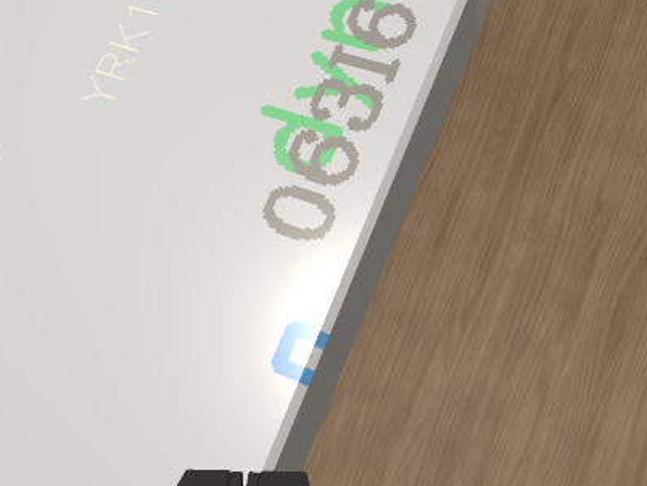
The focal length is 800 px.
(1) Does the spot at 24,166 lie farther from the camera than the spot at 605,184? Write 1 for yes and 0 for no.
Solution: 0
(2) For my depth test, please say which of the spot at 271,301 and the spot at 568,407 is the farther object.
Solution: spot at 568,407
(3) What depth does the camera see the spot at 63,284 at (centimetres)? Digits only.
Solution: 20.5
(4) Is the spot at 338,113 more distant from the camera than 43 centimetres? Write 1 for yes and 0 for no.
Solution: 0
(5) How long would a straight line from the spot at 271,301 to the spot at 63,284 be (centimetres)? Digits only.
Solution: 5.6
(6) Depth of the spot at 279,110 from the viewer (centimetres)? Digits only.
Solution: 20.6
